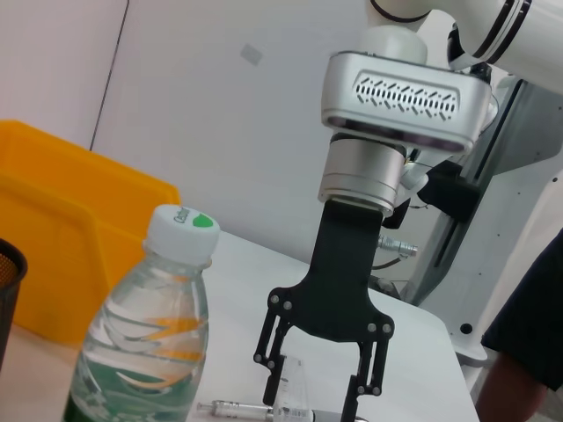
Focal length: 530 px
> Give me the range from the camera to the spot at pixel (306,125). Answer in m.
about 0.806 m
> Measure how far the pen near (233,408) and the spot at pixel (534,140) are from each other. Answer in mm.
about 1768 mm
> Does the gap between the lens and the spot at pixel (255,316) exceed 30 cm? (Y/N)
Y
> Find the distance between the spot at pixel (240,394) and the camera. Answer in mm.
about 444 mm
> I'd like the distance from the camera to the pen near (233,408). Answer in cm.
about 41.2 cm
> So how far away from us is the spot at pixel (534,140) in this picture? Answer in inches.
about 73.4 in
